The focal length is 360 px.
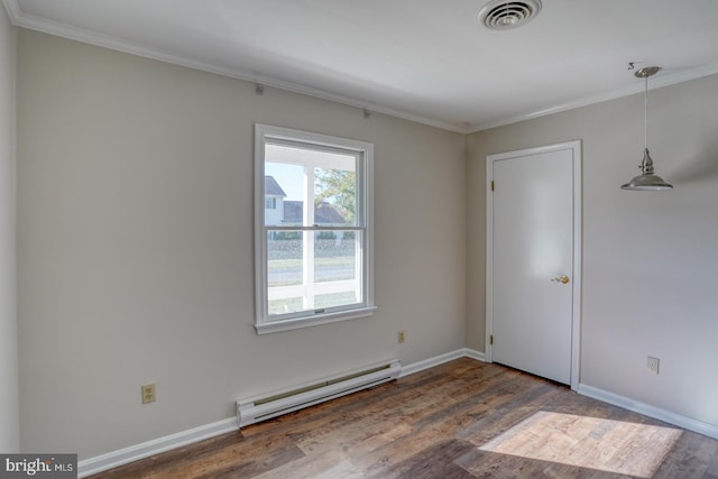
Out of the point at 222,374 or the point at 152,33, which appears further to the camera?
the point at 222,374

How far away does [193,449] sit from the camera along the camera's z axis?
226 cm

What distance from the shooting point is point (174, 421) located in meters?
2.29

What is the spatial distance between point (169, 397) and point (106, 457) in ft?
1.36

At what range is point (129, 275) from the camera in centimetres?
213

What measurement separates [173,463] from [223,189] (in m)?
1.69

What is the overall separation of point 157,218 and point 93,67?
89cm

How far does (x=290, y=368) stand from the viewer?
2754 millimetres

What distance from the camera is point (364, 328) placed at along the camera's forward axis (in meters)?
3.17

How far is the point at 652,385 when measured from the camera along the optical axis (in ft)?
8.91

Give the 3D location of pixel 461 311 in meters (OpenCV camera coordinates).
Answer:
(1.14, 0.79, 4.01)

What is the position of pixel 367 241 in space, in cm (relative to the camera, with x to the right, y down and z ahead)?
(7, 2, 316)

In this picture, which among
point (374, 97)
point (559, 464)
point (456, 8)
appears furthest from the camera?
point (374, 97)

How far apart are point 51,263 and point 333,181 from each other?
1896 millimetres

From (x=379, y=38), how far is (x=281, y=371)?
234cm

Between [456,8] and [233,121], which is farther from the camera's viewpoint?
[233,121]

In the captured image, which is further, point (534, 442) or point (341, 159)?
point (341, 159)

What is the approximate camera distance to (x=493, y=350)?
12.4 ft

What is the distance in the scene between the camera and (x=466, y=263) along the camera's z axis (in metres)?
4.02

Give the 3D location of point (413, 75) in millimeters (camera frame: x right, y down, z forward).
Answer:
(390, -1174, 2600)

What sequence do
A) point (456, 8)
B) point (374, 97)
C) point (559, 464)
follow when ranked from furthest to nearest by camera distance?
point (374, 97)
point (559, 464)
point (456, 8)

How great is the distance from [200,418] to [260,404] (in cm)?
40

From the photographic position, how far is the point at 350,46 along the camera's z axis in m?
2.17
